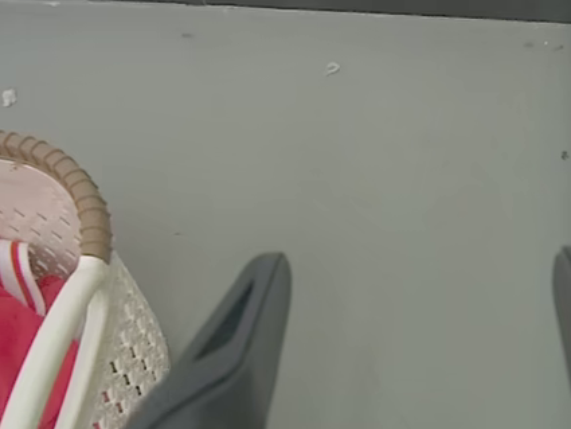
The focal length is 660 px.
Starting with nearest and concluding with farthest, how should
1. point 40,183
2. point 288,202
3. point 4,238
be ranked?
1. point 40,183
2. point 4,238
3. point 288,202

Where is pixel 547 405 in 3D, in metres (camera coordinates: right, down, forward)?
(0.141, 0.103, 0.341)

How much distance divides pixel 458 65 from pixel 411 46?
0.130 ft

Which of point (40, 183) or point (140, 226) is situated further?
point (140, 226)

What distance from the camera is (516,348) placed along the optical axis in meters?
0.361

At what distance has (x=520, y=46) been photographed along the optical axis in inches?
18.75

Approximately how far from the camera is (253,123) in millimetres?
481

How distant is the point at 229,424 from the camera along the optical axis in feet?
0.280

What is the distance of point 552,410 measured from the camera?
339mm

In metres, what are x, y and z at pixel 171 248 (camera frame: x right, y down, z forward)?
(-0.071, 0.022, 0.438)

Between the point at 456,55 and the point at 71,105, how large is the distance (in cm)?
28.4

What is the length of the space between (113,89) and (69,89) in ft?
0.114

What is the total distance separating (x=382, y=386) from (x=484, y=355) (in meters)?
0.060

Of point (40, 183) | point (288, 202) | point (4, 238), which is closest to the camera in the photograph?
point (40, 183)

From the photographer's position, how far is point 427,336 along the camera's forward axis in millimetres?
374

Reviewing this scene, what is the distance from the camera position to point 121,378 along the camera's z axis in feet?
0.956

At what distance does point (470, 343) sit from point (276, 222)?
0.146 metres

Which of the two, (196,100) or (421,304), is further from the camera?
(196,100)

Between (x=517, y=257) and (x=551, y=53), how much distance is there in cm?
17.1

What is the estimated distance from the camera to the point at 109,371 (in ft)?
0.912

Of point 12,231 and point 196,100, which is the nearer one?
point 12,231

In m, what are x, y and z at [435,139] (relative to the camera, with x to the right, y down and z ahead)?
(0.102, -0.051, 0.446)

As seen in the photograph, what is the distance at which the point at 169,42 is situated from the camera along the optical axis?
21.14 inches
